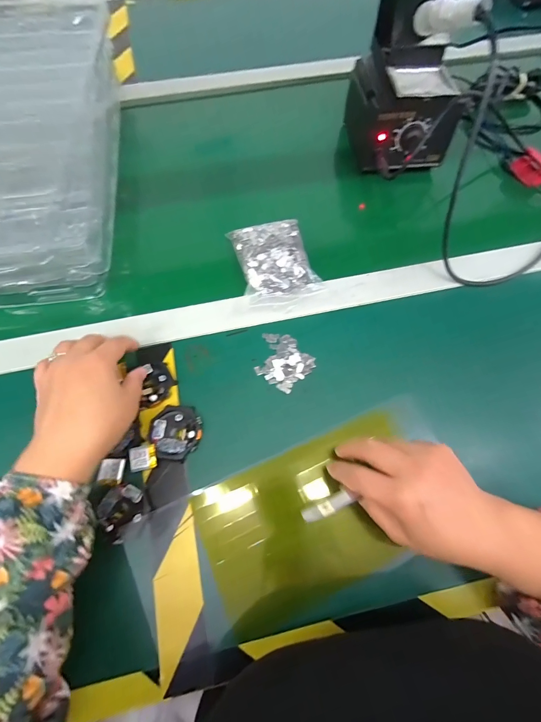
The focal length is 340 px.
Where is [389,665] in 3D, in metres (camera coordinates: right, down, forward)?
(0.084, 0.215, 0.240)

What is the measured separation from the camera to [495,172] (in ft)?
1.727

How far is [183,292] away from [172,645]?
0.404 meters

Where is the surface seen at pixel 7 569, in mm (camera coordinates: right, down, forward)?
(-156, 123, 201)

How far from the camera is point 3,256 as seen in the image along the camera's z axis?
33.9 cm

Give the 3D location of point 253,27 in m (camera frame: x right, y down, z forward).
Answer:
(-0.040, -0.794, 0.808)

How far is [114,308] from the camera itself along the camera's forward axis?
1.529 feet

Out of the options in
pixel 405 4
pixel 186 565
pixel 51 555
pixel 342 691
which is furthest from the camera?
pixel 405 4

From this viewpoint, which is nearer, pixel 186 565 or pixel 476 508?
pixel 476 508

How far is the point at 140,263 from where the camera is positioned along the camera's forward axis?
49.0 centimetres

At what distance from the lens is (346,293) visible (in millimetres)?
394

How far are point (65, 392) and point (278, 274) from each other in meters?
0.251

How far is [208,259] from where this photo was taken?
51.2 cm

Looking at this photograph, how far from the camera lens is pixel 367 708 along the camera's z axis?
9.00 inches

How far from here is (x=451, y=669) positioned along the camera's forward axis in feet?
0.757

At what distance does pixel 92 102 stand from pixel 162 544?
537mm

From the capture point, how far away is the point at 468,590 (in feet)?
0.970

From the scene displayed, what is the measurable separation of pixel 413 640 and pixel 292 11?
1.160 m

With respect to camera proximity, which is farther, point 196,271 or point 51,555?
point 196,271

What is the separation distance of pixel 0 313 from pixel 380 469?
1.536ft

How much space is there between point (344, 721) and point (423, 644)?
0.072m

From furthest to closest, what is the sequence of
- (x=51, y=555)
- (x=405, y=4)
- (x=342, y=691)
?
(x=405, y=4) > (x=342, y=691) > (x=51, y=555)

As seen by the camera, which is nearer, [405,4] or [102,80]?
[405,4]
